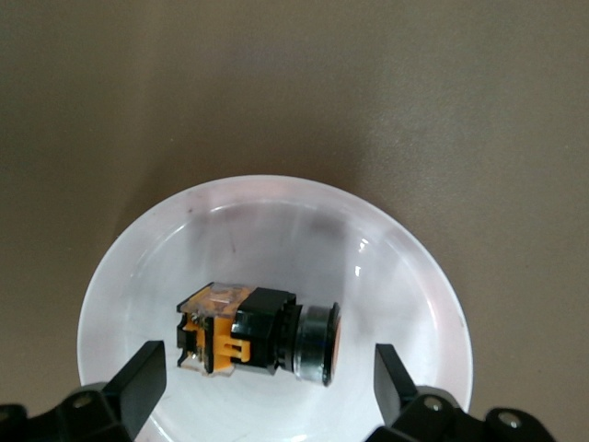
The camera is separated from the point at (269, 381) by 19 cm.
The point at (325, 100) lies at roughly 16 cm from the camera.
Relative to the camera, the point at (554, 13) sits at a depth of 15 cm.
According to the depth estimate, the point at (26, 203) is 18 cm from the camera.
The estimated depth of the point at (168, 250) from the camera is 18 cm.
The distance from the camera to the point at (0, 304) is 19 cm.
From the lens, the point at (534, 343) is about 17 cm away.
